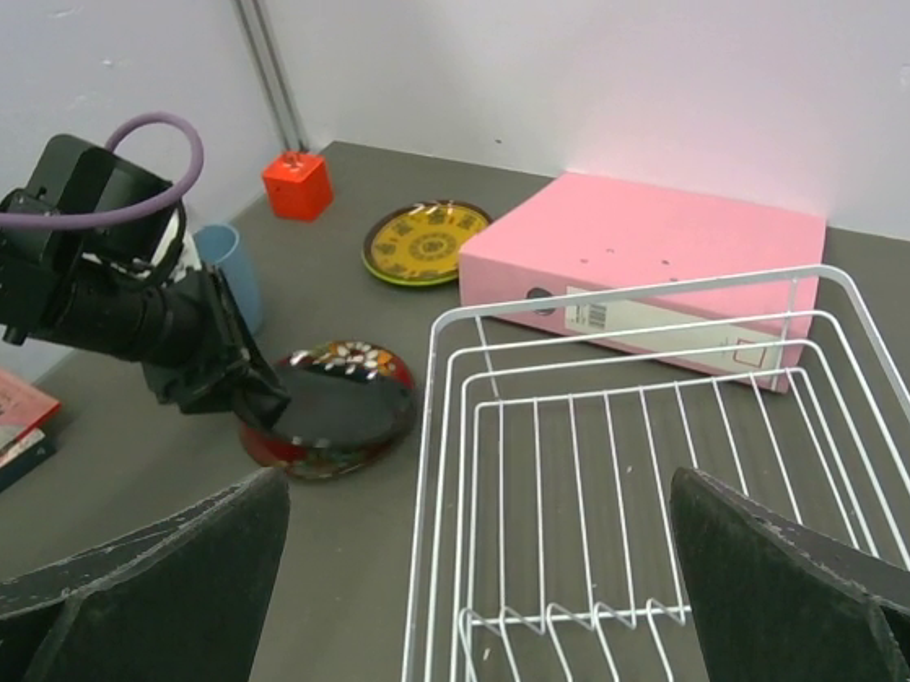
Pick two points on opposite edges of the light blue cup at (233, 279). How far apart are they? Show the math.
Actual size: about 11.5 cm
Endpoints: (211, 225), (256, 333)
Size in pixels = sqrt((256 - 211)^2 + (333 - 225)^2) = 117 px
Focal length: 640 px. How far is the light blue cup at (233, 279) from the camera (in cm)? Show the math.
Distance = focal length * actual size / size in pixels = 640 * 11.5 / 117 = 62.9 cm
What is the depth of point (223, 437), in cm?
58.0
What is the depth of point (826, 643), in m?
0.081
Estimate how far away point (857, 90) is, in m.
0.614
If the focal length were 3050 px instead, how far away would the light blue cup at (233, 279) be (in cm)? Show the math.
Distance = focal length * actual size / size in pixels = 3050 * 11.5 / 117 = 299.8 cm
